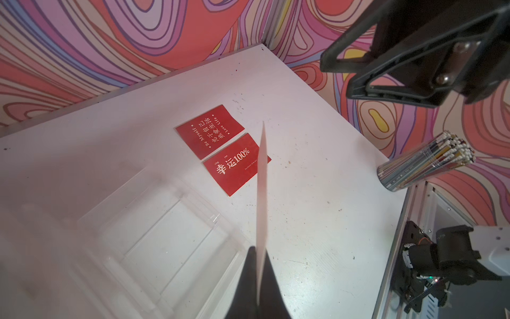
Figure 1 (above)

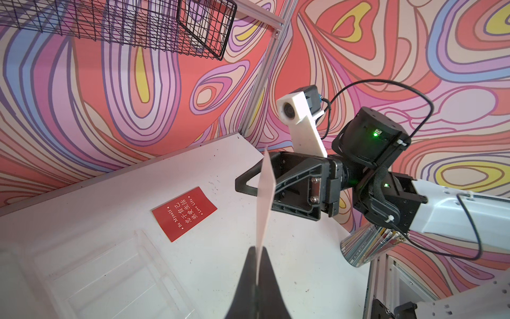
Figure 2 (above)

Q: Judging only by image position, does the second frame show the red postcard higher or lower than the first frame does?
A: lower
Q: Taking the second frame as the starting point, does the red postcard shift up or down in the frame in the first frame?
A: up
